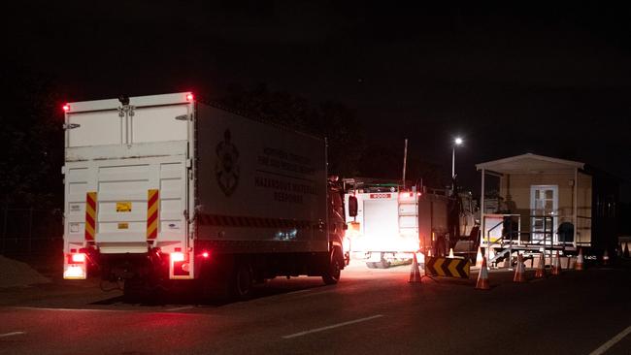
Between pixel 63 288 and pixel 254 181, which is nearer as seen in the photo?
pixel 254 181

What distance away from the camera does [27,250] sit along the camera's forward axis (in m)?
30.0

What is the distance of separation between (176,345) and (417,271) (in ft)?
37.5

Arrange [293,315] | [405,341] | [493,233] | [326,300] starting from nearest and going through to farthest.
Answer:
[405,341] < [293,315] < [326,300] < [493,233]

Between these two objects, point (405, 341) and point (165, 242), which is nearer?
point (405, 341)

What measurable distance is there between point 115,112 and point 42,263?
14621 millimetres

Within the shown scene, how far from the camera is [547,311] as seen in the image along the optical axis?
13586 millimetres

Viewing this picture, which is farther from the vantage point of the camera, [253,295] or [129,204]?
[253,295]

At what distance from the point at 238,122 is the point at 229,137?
50 centimetres

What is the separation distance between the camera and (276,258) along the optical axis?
56.3 ft

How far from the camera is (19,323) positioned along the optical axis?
11.8 metres

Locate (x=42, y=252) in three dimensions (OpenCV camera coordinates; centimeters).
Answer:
(-1071, 295, 3039)

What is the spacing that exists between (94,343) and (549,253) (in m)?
22.0

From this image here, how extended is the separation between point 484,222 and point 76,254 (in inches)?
750

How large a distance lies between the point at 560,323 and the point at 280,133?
763 centimetres

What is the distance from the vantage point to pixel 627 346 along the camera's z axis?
9828 mm

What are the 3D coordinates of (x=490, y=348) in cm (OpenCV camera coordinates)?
(215, 210, 951)

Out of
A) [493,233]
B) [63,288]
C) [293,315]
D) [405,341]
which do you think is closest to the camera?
[405,341]

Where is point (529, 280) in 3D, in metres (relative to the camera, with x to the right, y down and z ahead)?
(5.93, 2.87, 21.50)

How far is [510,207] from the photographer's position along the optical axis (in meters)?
31.9

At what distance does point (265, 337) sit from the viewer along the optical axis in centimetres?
1030

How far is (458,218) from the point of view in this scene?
3098 cm

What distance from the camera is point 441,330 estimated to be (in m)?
11.0
